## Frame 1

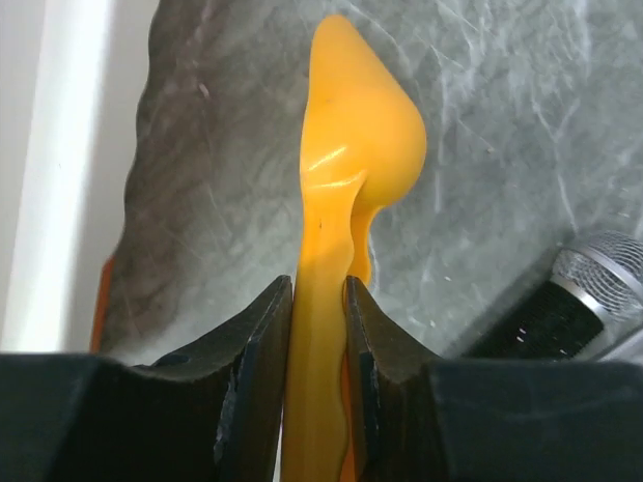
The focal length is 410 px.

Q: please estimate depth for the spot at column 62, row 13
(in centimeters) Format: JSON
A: {"answer_cm": 12.9}
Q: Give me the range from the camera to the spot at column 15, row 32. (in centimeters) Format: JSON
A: {"answer_cm": 22.6}
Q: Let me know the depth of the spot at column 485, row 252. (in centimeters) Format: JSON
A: {"answer_cm": 25.2}
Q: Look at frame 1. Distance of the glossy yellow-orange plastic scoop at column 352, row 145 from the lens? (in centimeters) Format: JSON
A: {"answer_cm": 15.7}
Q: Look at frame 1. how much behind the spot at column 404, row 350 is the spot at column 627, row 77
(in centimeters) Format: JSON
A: {"answer_cm": 15.9}
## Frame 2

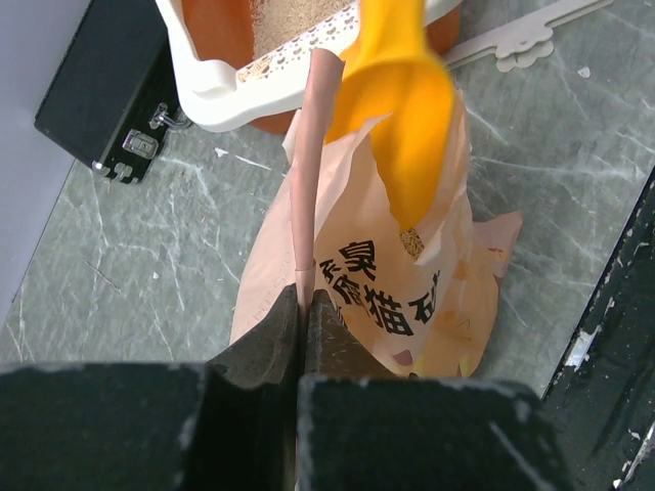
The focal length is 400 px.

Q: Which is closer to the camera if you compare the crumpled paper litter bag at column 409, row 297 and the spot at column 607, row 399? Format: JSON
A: {"answer": "crumpled paper litter bag at column 409, row 297"}
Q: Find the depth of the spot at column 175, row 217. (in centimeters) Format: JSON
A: {"answer_cm": 51.4}
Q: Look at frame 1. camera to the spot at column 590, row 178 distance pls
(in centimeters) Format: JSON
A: {"answer_cm": 24.7}
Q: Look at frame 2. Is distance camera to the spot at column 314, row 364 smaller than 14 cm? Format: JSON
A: {"answer": true}
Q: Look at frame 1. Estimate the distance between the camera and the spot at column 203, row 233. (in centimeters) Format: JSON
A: {"answer_cm": 25.2}
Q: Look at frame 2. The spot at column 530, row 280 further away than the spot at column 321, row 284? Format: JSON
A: {"answer": true}
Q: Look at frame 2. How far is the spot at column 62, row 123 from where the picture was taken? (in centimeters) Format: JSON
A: {"answer_cm": 55.6}
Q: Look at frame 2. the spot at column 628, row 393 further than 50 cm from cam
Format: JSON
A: {"answer": false}
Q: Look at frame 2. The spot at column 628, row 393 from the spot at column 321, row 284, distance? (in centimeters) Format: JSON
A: {"answer_cm": 26.8}
